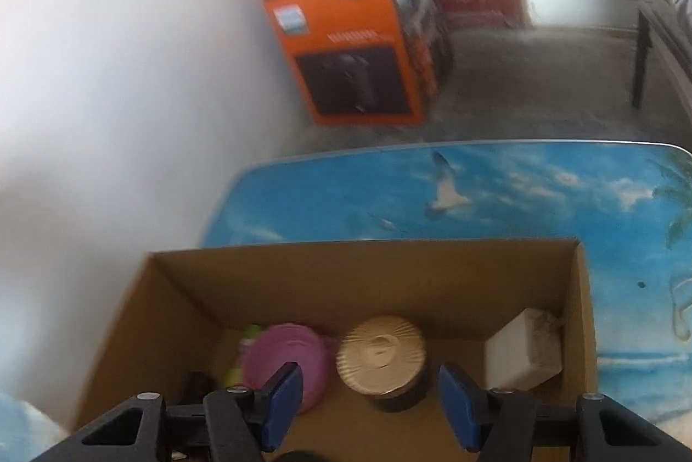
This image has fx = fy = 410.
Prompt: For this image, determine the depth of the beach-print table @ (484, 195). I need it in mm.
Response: 384 millimeters

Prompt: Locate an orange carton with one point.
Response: (352, 42)

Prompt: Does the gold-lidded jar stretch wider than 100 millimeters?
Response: no

